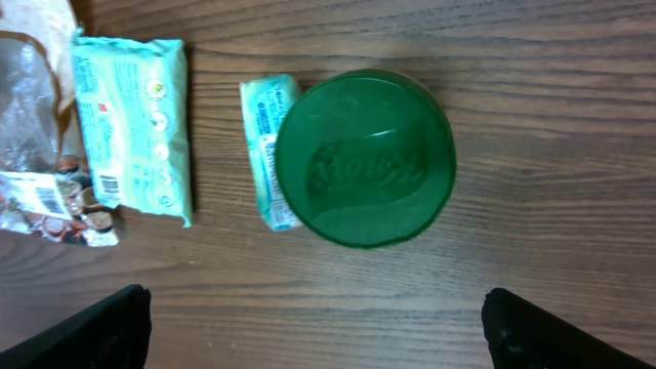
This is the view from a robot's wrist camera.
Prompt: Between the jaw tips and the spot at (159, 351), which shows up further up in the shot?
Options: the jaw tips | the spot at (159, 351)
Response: the jaw tips

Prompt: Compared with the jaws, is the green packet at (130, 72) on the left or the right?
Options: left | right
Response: left

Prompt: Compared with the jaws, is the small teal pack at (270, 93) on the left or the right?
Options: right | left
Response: left

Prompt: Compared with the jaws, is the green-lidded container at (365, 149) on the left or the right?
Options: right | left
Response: right

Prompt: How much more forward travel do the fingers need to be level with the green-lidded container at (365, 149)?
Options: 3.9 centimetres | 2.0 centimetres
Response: 3.9 centimetres

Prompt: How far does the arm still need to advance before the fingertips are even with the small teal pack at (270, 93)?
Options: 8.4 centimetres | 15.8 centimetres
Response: 8.4 centimetres

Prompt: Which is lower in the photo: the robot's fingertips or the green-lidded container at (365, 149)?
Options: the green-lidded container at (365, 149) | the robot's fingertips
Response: the robot's fingertips

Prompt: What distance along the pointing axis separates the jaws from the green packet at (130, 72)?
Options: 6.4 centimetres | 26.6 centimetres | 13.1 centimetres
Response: 13.1 centimetres

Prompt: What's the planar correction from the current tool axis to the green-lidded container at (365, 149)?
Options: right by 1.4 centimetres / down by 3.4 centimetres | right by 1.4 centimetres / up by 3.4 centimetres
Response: right by 1.4 centimetres / up by 3.4 centimetres

